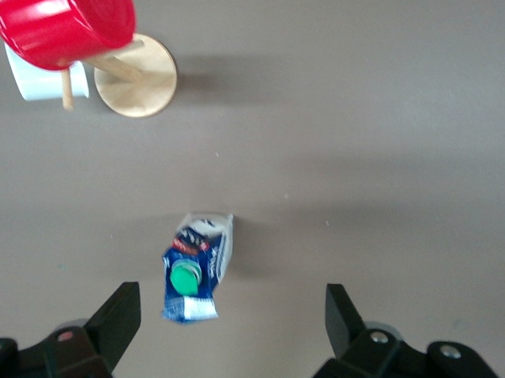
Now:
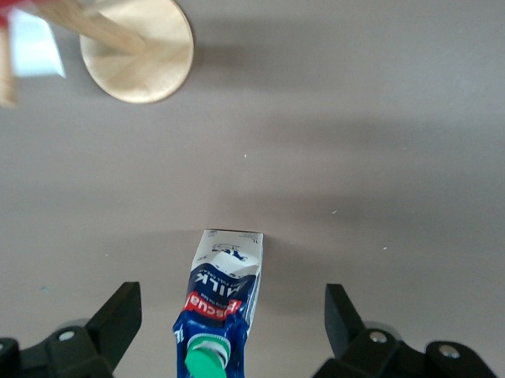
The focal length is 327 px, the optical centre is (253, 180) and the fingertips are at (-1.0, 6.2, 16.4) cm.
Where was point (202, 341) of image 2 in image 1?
[182, 263]
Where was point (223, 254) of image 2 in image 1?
[199, 221]
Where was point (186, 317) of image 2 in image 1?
[171, 251]
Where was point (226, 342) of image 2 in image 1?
[198, 266]
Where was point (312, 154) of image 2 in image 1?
[267, 152]
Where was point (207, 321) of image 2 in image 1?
[185, 253]
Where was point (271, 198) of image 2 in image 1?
[238, 187]
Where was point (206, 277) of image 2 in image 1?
[186, 233]
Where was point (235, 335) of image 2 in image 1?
[205, 264]
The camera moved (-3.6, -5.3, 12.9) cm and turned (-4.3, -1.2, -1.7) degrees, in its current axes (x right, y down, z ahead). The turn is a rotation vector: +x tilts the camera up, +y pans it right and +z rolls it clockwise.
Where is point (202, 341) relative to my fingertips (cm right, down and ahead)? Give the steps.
In image 1: (182, 263)
Lens distortion: small
With the camera's turn undone = (182, 263) rotated by (4.3, 1.2, 1.7) degrees = (188, 235)
Shift in y = 235 - 341 = -106 px
Pixels from centre = 235 - 180 = 55 px
Depth = (focal length * move down - pixels from centre * move ahead) / shift = (327 * (-5.3) - 55 * 12.9) / (-106) = (-1733.1 - 709.5) / (-106) = -2442.6 / (-106) = 23.0 cm
Right of the camera = (x - centre x) * depth / focal length = (202 - 253) * 23.0 / 327 = -3.6 cm
Down from the camera = (y - centre y) * depth / focal length = (341 - 180) * 23.0 / 327 = 11.3 cm
Offset = (right, down, depth) - fingertips = (-3.6, 11.3, 23.0) - (-1.0, 6.2, 16.4) = (-2.6, 5.1, 6.6) cm
Would the fingertips close on that exact spot? no
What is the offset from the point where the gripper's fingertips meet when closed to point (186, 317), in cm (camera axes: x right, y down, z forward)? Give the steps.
In image 1: (171, 251)
Lens distortion: small
With the camera's turn undone = (171, 251) rotated by (4.3, 1.2, 1.7) degrees = (178, 223)
Shift in y = 223 - 317 = -94 px
Pixels from centre = 223 - 180 = 43 px
Depth = (focal length * move down - pixels from centre * move ahead) / shift = (327 * (-5.3) - 43 * 12.9) / (-94) = (-1733.1 - 554.7) / (-94) = -2287.8 / (-94) = 24.3 cm
Right of the camera = (x - centre x) * depth / focal length = (186 - 253) * 24.3 / 327 = -5.0 cm
Down from the camera = (y - centre y) * depth / focal length = (317 - 180) * 24.3 / 327 = 10.2 cm
Offset = (right, down, depth) - fingertips = (-5.0, 10.2, 24.3) - (-1.0, 6.2, 16.4) = (-4.0, 4.0, 7.9) cm
Would the fingertips close on that exact spot? no
